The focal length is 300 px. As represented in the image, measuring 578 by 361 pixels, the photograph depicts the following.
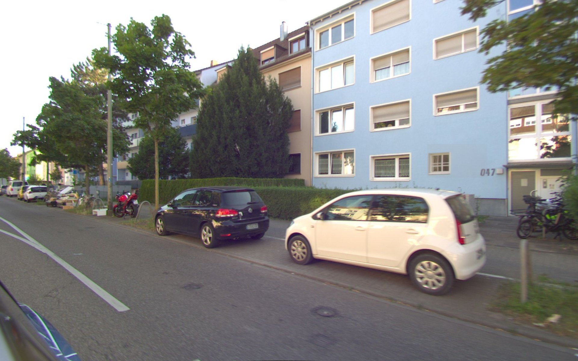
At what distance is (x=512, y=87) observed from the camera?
4.43 metres

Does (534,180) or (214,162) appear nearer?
(534,180)

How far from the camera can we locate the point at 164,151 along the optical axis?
26.3 metres

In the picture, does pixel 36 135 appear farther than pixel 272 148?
Yes

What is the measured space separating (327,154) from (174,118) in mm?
10982

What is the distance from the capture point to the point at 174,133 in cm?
1177

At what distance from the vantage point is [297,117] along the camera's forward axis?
21.3m

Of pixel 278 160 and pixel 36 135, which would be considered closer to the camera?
pixel 278 160

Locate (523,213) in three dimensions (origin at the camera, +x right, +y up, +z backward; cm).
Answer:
(645, -88, -809)

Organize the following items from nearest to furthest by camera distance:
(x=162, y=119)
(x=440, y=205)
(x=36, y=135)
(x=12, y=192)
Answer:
(x=440, y=205) < (x=162, y=119) < (x=36, y=135) < (x=12, y=192)

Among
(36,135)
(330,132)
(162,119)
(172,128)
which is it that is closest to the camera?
(162,119)

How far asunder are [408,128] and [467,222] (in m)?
12.7

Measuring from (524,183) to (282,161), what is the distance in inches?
491

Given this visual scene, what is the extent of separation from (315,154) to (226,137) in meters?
5.99

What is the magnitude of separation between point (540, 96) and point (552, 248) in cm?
870

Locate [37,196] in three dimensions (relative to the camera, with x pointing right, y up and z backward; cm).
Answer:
(-2193, -145, -2668)

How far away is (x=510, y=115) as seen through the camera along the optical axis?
43.5 ft

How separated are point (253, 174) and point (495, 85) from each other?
15.2 meters

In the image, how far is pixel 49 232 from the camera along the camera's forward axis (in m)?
9.38

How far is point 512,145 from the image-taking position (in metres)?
13.1

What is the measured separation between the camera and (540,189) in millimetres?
12529

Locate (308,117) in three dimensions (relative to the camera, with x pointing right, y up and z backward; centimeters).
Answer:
(162, 414, -2058)

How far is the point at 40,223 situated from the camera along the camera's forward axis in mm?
11720
